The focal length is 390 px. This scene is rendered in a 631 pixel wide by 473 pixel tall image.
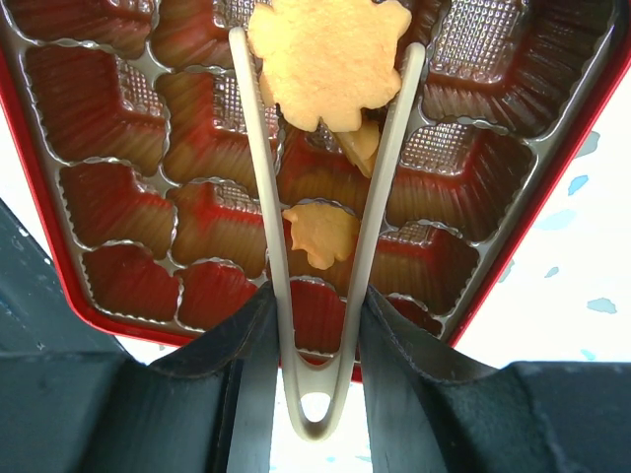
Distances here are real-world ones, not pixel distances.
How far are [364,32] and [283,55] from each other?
23 millimetres

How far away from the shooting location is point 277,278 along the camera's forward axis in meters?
0.126

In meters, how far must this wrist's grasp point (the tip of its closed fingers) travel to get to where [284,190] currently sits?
0.040

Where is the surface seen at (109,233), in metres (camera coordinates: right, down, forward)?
(-0.099, -0.004, 0.179)

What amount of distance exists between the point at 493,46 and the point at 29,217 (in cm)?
26.5

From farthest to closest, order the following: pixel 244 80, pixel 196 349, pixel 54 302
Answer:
1. pixel 54 302
2. pixel 244 80
3. pixel 196 349

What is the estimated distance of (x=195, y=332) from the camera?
0.652 ft

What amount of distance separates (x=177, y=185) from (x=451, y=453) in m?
0.130

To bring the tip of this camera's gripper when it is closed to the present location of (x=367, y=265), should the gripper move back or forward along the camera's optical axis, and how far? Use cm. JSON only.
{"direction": "back", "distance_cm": 2.6}

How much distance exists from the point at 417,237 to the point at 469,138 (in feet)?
0.190

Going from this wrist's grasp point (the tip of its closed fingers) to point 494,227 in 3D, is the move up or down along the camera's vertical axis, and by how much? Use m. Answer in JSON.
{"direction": "up", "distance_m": 0.024}

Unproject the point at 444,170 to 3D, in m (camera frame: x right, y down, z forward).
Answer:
(0.056, -0.033, 0.180)

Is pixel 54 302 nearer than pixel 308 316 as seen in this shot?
No

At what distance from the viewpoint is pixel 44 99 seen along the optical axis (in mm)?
135

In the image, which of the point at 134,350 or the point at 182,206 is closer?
the point at 182,206

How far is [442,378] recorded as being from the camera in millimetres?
65

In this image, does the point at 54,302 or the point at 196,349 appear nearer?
the point at 196,349

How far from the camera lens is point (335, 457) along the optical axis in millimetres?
382

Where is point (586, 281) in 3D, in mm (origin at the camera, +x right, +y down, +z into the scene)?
(149, 22, 217)

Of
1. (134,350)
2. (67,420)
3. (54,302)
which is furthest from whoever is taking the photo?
(134,350)

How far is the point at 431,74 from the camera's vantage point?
15.4cm

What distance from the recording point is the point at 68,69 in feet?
0.456

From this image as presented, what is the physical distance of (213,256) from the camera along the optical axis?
0.585 ft

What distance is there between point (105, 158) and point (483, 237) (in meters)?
0.151

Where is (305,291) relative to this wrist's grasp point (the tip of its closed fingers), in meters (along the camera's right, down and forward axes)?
(-0.007, 0.006, 0.039)

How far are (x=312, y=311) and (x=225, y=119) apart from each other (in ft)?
0.327

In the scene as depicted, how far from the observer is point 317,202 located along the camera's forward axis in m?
0.154
